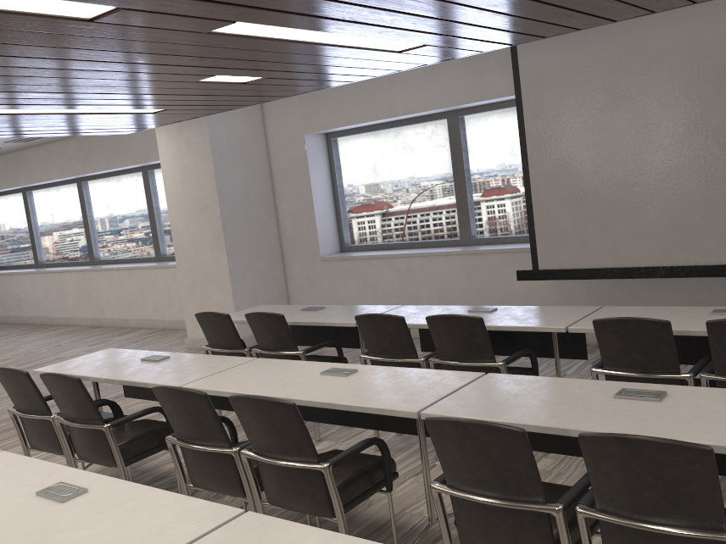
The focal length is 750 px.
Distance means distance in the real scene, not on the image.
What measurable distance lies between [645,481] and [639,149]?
4.08 m

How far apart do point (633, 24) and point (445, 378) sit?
3526 millimetres

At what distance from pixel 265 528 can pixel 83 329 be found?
34.1ft

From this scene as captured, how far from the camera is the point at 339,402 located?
3.32m

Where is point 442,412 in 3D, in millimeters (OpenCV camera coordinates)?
(317, 560, 2996)

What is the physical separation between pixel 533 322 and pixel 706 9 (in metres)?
2.69

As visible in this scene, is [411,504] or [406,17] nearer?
[406,17]

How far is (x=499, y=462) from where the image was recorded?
94.7 inches

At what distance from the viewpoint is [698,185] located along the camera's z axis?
17.9 feet

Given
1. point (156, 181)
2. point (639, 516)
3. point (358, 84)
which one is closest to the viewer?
point (639, 516)

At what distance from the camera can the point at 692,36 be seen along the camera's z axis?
17.5ft

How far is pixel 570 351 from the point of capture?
4.80 meters

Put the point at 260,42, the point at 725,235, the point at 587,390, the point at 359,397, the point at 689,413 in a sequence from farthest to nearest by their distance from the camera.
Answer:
the point at 725,235
the point at 260,42
the point at 359,397
the point at 587,390
the point at 689,413

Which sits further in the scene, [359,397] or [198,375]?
[198,375]

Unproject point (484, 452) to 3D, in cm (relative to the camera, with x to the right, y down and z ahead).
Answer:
(39, 58, 242)

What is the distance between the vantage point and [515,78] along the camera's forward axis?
20.4 ft

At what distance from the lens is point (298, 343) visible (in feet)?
20.7

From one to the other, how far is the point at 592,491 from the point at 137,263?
10.0 meters

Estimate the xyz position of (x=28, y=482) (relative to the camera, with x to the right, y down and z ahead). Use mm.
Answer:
(-1237, 780, 2815)

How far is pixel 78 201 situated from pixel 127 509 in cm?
1083

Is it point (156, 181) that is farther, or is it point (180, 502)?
point (156, 181)

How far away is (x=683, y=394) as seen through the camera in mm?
2832

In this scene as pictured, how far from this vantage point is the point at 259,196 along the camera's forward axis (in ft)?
29.0
